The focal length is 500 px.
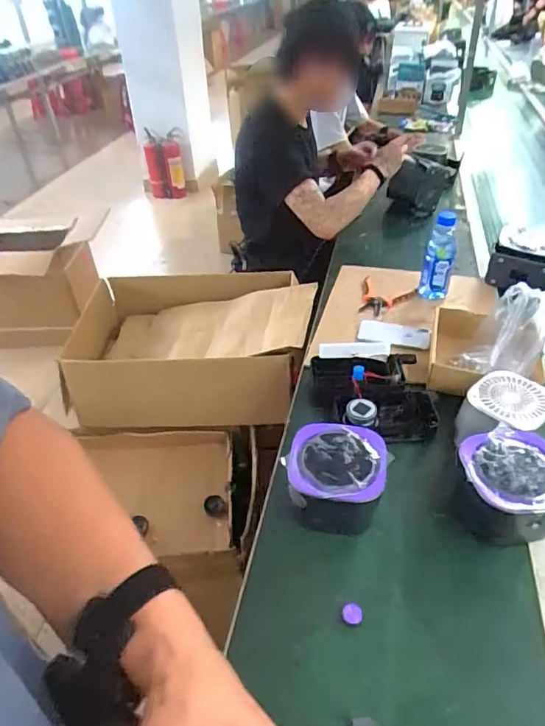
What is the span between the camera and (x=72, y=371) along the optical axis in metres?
1.229

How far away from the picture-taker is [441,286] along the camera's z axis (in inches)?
49.18

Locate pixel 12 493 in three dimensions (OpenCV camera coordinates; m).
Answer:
(-0.176, 0.089, 0.342)

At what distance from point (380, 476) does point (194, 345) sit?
86.2cm

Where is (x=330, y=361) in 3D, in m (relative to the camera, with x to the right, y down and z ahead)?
(0.116, -0.004, 1.010)

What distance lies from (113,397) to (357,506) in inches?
30.31

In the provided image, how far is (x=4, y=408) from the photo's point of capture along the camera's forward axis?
0.337 metres

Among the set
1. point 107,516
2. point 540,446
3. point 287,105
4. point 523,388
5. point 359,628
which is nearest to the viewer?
point 107,516

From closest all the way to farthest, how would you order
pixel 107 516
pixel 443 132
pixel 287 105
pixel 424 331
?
pixel 107 516 < pixel 424 331 < pixel 287 105 < pixel 443 132

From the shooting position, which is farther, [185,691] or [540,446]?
[540,446]

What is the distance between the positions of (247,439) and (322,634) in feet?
2.133

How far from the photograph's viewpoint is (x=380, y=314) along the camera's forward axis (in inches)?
46.71

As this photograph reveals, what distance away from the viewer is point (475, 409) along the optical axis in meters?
0.841

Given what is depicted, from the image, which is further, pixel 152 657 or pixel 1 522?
pixel 1 522

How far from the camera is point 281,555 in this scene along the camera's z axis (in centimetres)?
75.3

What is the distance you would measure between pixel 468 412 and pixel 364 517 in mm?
277

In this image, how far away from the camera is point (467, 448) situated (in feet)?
2.471

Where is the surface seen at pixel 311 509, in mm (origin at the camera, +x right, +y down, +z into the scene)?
(57, 213, 730)

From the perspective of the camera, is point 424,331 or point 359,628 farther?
point 424,331

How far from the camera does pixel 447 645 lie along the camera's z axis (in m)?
0.635

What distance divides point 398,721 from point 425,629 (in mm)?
108

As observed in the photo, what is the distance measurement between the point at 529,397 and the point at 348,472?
35.3 cm

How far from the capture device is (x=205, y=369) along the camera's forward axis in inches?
46.51
